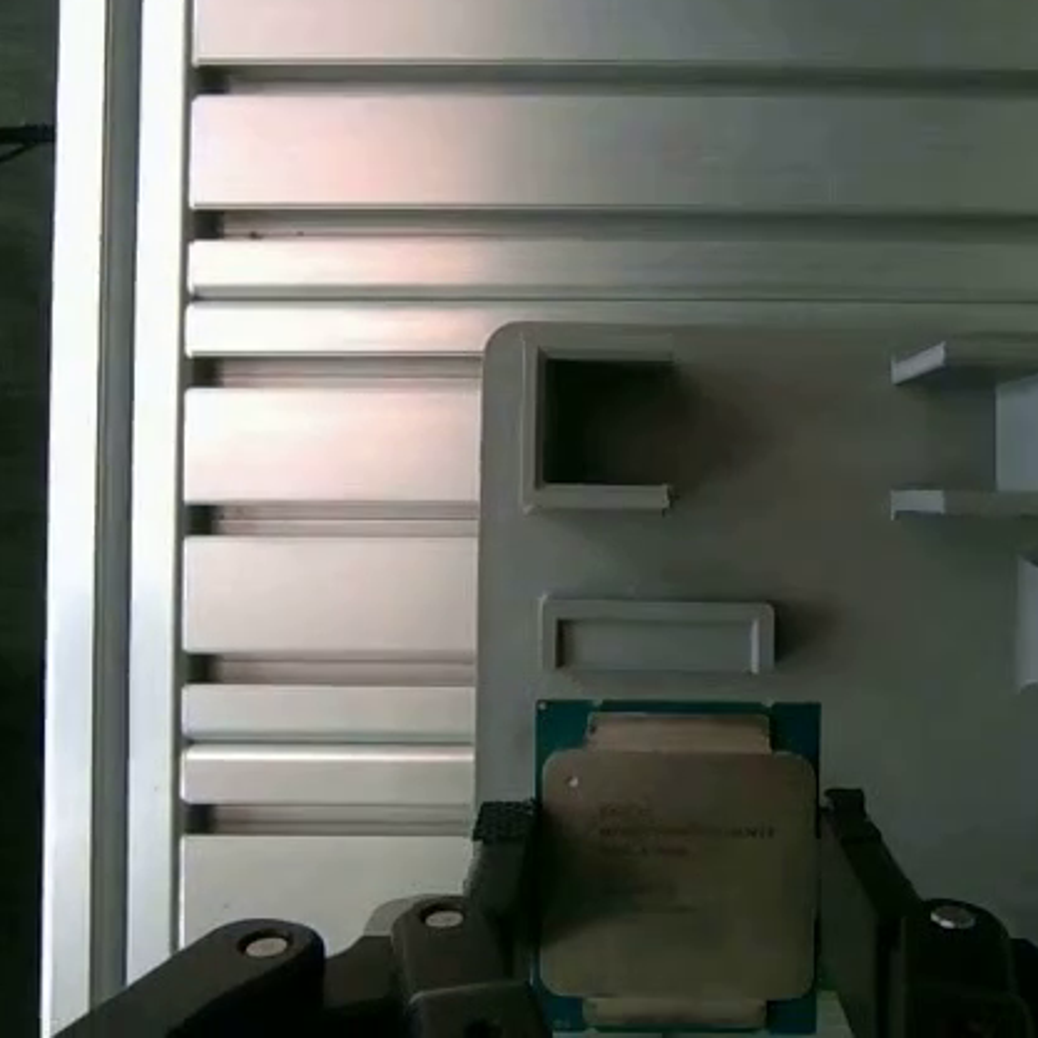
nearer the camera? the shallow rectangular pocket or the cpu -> the cpu
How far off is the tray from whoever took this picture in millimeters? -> 257 mm
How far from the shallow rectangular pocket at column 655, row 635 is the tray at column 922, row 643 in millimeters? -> 71 mm
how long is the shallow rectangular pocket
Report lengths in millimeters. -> 58 mm
